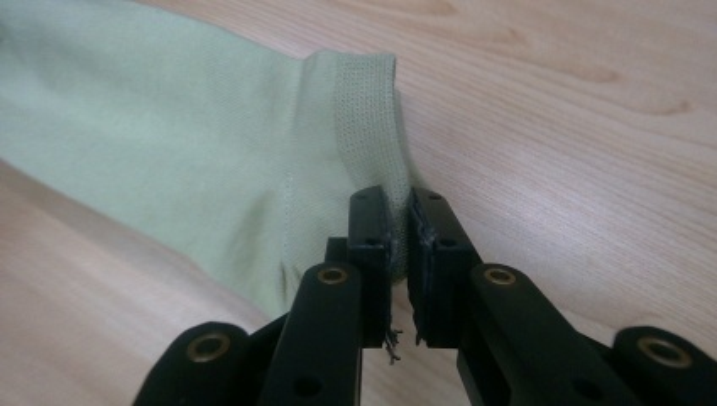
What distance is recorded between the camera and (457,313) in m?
0.078

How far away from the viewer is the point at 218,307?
15.7 centimetres

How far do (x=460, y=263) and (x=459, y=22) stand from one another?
0.150 m

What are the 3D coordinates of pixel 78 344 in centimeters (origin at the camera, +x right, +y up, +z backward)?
(-11.9, -6.0, -15.5)

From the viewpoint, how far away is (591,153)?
164 millimetres

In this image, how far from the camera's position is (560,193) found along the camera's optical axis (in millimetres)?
161

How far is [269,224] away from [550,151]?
128mm

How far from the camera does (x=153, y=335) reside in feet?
0.510

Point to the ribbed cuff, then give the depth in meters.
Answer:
(364, 109), 0.119 meters

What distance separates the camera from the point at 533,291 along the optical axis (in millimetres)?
67

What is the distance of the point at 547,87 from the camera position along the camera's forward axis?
0.172 metres

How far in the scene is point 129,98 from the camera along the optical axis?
16.4 centimetres

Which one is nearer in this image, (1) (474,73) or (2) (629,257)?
(2) (629,257)

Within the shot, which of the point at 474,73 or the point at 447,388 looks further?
the point at 474,73

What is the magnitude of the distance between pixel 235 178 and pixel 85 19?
0.354ft

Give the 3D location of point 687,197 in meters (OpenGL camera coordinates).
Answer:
(0.144, 0.003, -0.159)

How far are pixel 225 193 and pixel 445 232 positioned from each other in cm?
10.7
